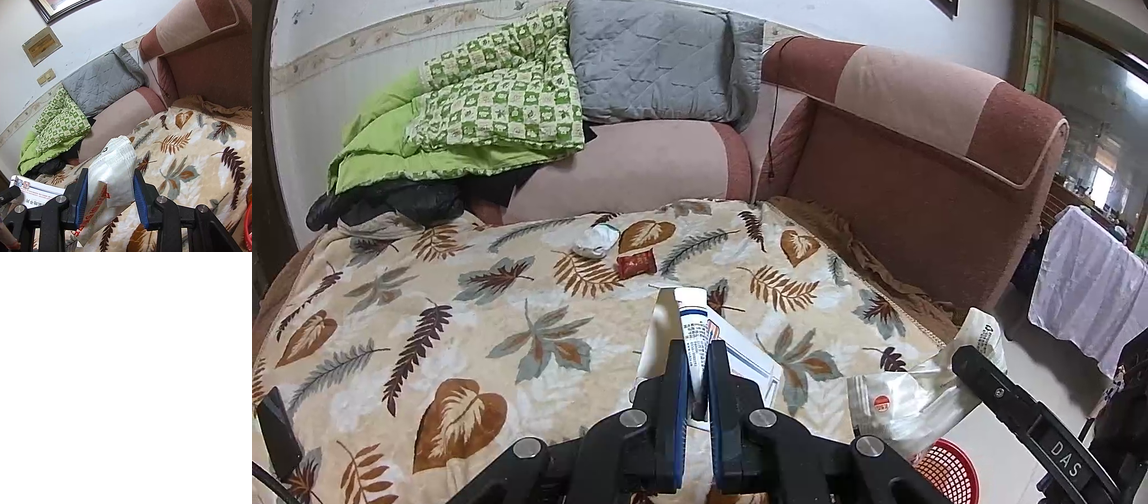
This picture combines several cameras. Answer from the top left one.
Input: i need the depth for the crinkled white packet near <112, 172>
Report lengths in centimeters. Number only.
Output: 9.9
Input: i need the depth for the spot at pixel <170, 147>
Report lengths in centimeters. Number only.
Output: 53.9
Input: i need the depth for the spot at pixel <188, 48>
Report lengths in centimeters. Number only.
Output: 58.7
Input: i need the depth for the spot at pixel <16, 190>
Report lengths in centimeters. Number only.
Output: 14.2
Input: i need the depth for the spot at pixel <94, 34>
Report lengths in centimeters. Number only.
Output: 103.9
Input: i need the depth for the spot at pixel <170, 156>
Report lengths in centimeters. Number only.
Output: 49.2
